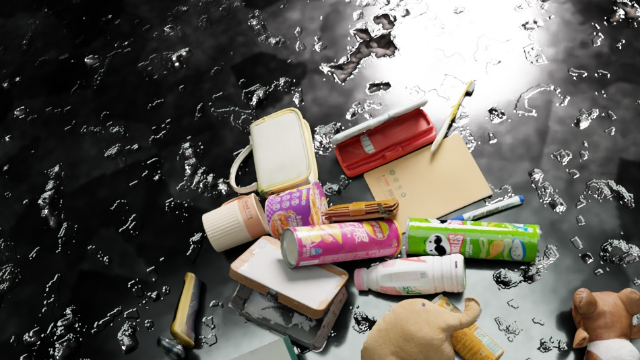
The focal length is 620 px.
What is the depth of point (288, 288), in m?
1.001
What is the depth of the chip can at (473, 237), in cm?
111.5
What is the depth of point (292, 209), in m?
1.111
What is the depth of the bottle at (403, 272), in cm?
110.5
